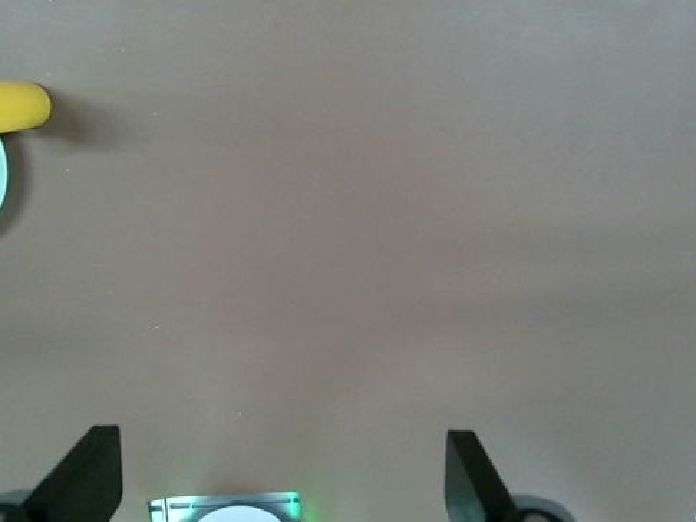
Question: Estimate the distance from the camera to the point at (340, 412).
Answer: approx. 71.5cm

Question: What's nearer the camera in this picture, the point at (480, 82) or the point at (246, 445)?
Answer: the point at (480, 82)

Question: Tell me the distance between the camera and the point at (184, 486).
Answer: approx. 72.5cm

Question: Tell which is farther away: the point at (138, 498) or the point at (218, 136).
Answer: the point at (138, 498)

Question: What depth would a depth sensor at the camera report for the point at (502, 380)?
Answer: approx. 72.7cm

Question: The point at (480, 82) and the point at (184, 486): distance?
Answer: approx. 62.0cm

